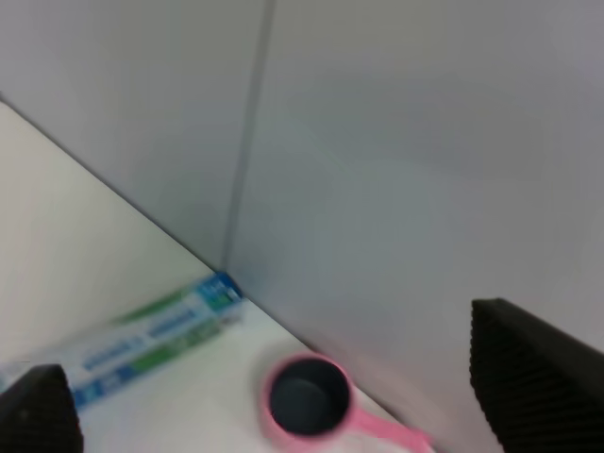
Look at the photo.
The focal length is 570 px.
In this picture, how far from the camera is the box located at (152, 350)?
566mm
How far off is the surface at (75, 177) from whoever took this picture?
700mm
Please verify whether the lens is less than 830mm from the surface at (41, 346).
Yes
What distance is the surface at (176, 345) from the camera at?
575mm
